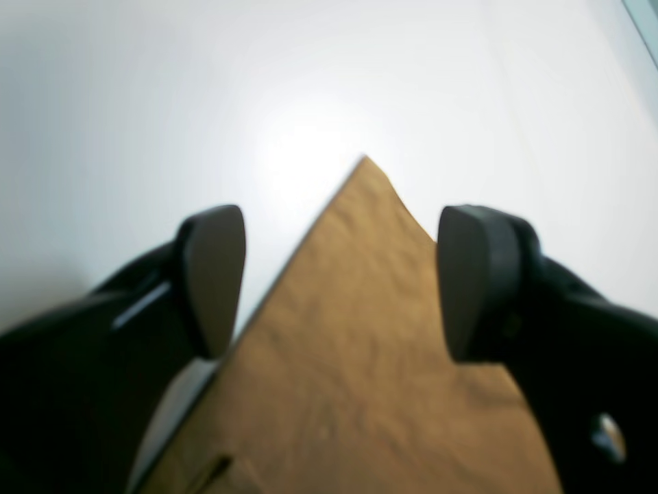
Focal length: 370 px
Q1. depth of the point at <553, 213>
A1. Looks like 332 millimeters.

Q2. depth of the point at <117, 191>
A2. Looks like 187 millimeters.

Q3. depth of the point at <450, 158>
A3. Looks like 283 millimeters.

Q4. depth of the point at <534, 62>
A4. Looks like 340 millimeters.

